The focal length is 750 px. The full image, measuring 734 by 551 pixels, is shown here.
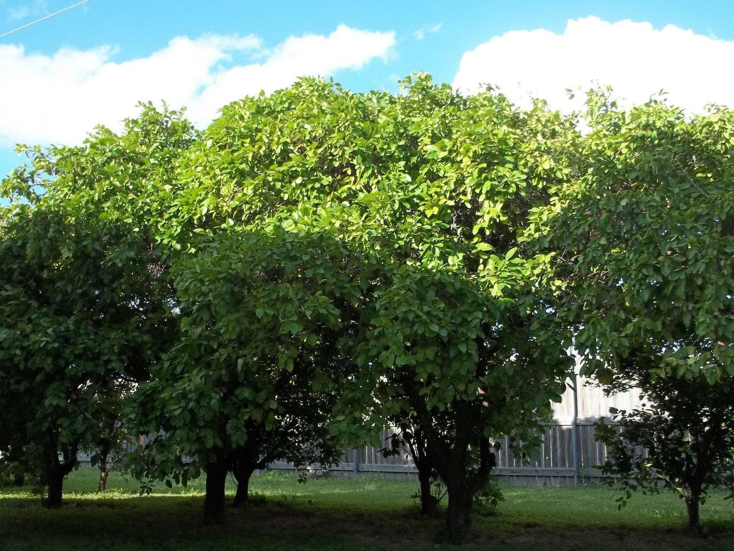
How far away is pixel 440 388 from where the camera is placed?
6.62 metres

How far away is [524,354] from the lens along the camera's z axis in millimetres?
6940

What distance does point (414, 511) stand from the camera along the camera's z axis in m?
12.3

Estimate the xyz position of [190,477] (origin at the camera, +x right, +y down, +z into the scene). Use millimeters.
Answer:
(-1700, 1947, 7315)

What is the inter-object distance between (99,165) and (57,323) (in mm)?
2328

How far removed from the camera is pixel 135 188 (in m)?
9.06

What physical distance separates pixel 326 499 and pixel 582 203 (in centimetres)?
989

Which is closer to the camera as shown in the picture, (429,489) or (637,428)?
(637,428)

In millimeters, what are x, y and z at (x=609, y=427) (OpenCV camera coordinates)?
(3155, 1977, 9757)

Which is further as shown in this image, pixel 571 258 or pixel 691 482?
pixel 691 482

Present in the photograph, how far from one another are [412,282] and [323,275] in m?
0.83

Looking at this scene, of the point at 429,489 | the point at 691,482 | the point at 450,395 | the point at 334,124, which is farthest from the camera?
the point at 429,489

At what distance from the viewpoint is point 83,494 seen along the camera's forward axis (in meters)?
15.9

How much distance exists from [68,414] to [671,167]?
6.48 meters

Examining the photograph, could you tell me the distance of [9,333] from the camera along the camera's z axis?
24.7 ft

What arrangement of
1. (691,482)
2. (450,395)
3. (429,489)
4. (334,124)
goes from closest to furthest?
1. (450,395)
2. (334,124)
3. (691,482)
4. (429,489)

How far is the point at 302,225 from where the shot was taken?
22.8ft

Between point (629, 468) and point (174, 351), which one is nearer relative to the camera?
point (174, 351)

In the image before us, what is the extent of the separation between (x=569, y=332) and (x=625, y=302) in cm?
52

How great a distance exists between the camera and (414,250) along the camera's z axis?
23.1 ft

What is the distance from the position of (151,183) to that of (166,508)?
6.89 metres

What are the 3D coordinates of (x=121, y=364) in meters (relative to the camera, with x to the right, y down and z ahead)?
(-2.56, 0.92, 7.94)

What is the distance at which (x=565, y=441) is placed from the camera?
53.9 ft
